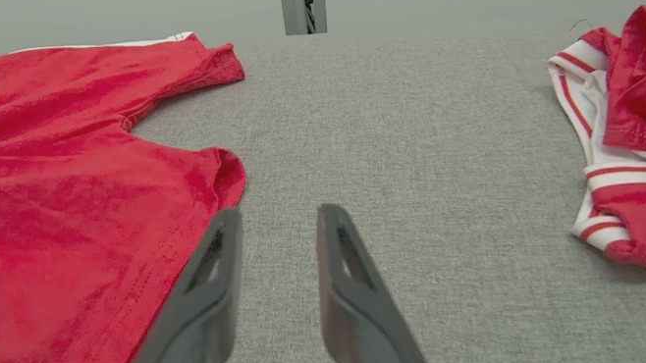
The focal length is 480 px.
<question>i need the depth for the spot at (367, 11)</question>
<answer>Close to 73.7 centimeters.</answer>
<question>What's the camera's distance to the spot at (615, 0)?</question>
<answer>The depth is 70.1 centimeters.</answer>
<question>Estimate how far from the lens the spot at (27, 360) is.</question>
<answer>Depth: 17.2 centimeters.</answer>
